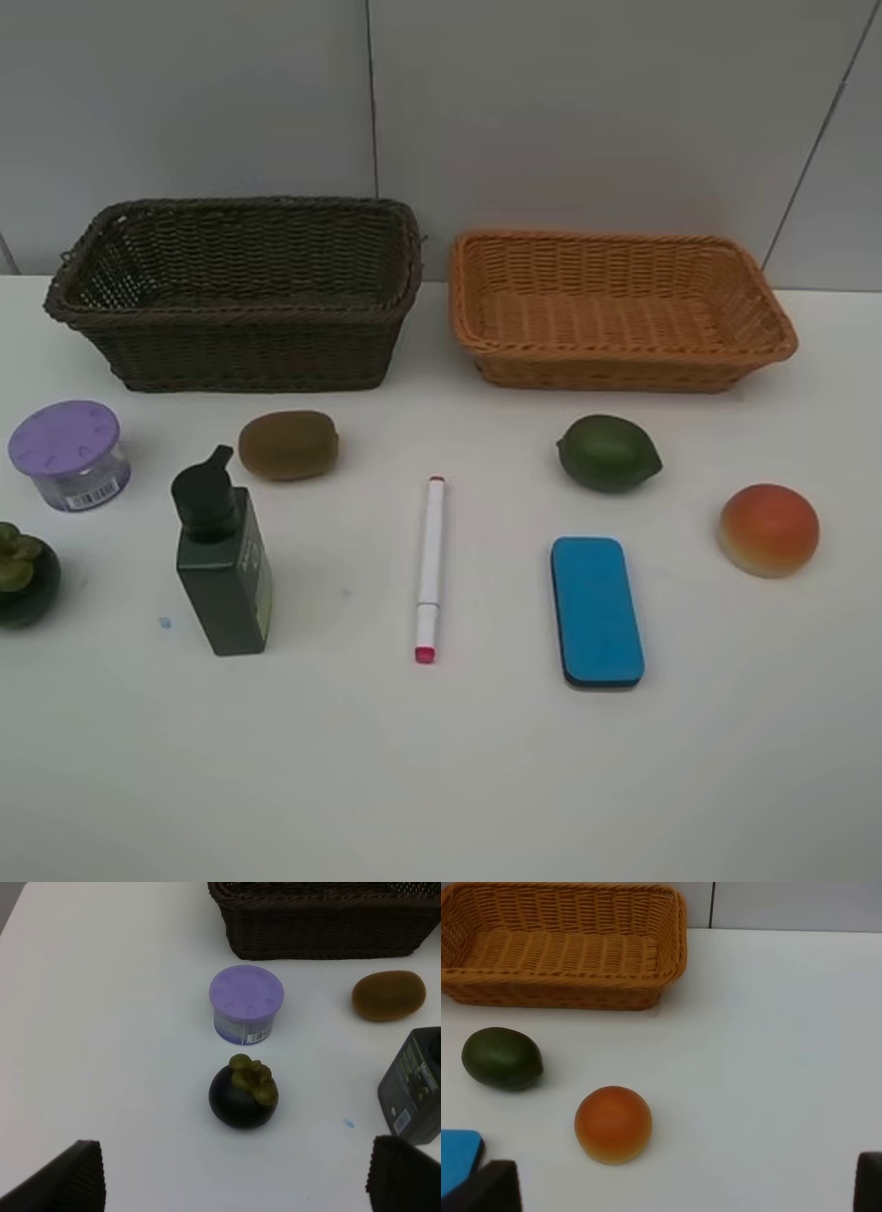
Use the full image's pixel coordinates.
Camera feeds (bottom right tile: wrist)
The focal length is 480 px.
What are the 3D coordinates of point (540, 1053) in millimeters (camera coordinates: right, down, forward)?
(-125, 7, 509)

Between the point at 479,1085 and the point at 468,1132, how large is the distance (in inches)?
2.80

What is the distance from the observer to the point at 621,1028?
1.758 feet

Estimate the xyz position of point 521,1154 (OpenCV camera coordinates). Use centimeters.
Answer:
(-12.2, 9.4, 42.7)

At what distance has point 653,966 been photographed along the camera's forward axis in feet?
2.009

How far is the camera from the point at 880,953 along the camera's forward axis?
0.634 metres

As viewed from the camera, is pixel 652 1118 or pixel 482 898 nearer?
pixel 652 1118

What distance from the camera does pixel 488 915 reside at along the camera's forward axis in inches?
25.26

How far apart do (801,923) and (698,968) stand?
0.569 feet

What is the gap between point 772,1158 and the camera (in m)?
0.424

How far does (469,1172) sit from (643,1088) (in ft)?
0.558

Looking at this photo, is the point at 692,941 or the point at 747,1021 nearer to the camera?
the point at 747,1021

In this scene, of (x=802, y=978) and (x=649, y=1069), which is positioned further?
(x=802, y=978)

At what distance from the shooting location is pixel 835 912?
25.86 inches

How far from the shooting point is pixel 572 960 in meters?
0.616

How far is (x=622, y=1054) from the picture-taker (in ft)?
1.669

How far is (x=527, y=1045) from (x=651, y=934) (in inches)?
10.72
